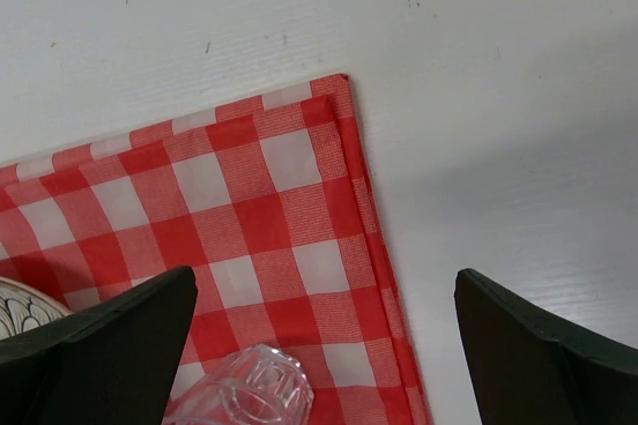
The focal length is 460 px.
Operator: Is the separation between the red checked cloth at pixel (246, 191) and the tool tip below 30 cm?
(a) No
(b) Yes
Robot: b
Operator: How much approach distance remains between the fingertips and the patterned plate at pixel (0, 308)?
(a) 7 cm
(b) 12 cm
Robot: a
Operator: Is the patterned plate on the left or right of the gripper as seen in the photo?
(a) left
(b) right
Robot: a
